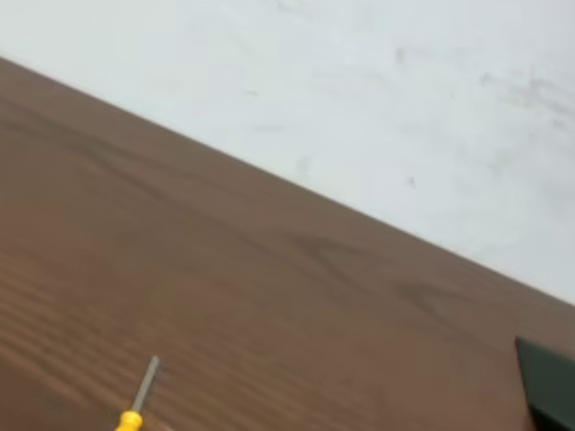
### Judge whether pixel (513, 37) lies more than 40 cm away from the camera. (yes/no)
yes

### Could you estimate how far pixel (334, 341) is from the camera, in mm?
446 mm

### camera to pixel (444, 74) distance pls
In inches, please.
22.3 in

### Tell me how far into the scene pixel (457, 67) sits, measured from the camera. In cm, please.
56.2 cm

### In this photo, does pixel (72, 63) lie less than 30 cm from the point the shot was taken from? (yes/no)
no

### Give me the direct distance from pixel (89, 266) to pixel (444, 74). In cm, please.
31.1 cm

